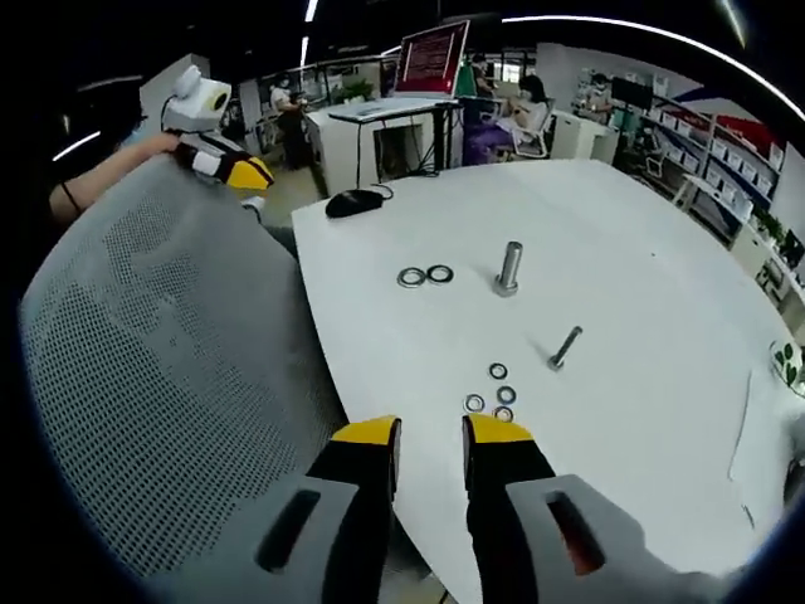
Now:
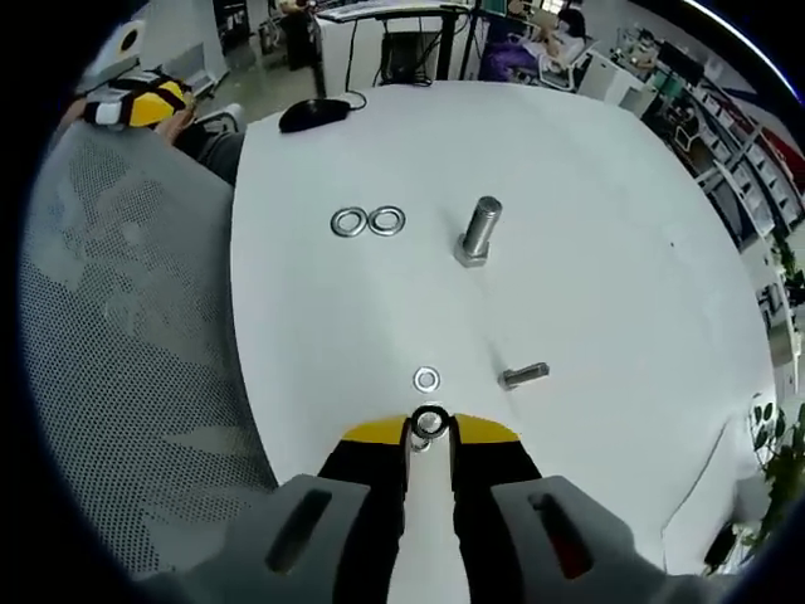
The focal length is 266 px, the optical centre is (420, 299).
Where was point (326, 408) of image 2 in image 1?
[422, 407]
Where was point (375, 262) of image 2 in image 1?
[439, 302]
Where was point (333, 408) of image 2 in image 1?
[429, 405]
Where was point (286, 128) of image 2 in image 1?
[333, 215]
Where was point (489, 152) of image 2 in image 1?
[498, 220]
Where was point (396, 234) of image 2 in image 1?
[448, 283]
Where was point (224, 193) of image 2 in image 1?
[292, 264]
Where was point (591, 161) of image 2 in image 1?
[574, 209]
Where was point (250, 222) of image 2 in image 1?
[324, 284]
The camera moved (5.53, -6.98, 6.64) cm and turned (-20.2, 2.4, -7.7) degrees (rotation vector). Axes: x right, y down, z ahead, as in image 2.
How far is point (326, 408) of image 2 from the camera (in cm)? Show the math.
Same point in image 1: (422, 407)
Lens distortion: too large to triangulate
Depth ≈ 17.9 cm
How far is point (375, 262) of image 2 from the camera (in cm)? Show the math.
Same point in image 1: (439, 302)
Lens distortion: small
With the camera's turn undone = (439, 302) rotated by (20.2, -2.4, 7.7) degrees = (435, 207)
Disparity in x = 435 - 375 = 60 px
Pixels from centre = 435 - 420 = 15 px
Depth = (focal length * move right - pixels from centre * move ahead) / disparity = (266 * 5.53 - 15 * 6.64) / 60 = (1470.98 - 99.6) / 60 = 1371.38 / 60 = 22.9 cm
